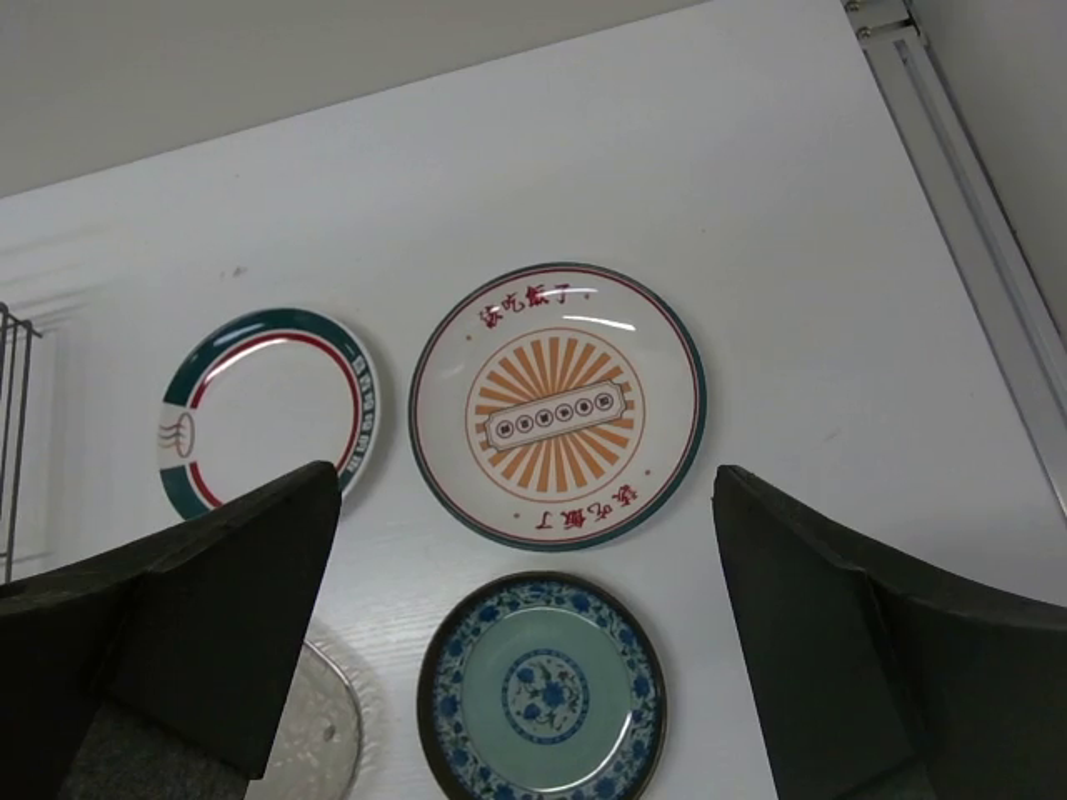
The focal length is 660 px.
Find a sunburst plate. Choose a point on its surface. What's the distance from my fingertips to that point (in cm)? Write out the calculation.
Where the fingertips would meet: pixel (522, 479), depth ≈ 14.9 cm
Sunburst plate: pixel (556, 405), depth ≈ 45.3 cm
Ahead = object depth - fingertip depth = 45.3 - 14.9 = 30.4 cm
Right of the fingertips ≈ 1.1 cm
Down from the fingertips ≈ -1.2 cm
Distance = √(ahead² + right² + down²) = √(30.4² + 1.1² + (-1.2)²) = 30.4 cm
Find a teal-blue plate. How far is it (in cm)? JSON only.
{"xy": [539, 692], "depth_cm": 39.9}
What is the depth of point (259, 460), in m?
0.479
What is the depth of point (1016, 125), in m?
0.462
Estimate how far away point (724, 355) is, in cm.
44.6
